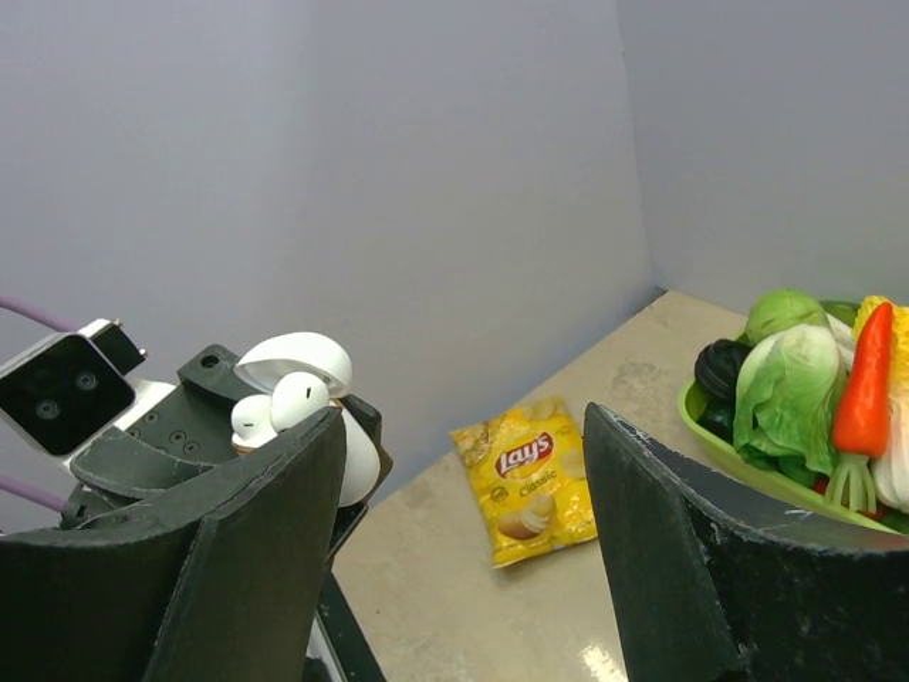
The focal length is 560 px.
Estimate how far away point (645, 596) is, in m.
0.096
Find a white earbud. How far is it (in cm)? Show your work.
Location: (301, 394)
Edges: (271, 411), (323, 381)
Size in pixels = sqrt((323 - 271)^2 + (411 - 381)^2) = 60 px
Real size ≈ 1.5 cm
Distance = focal length * real size / size in pixels = 560 * 1.5 / 60 = 14.0 cm
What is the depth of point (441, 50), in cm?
64.8
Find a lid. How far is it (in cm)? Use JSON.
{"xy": [301, 351], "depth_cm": 16.2}
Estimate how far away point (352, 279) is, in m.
0.695
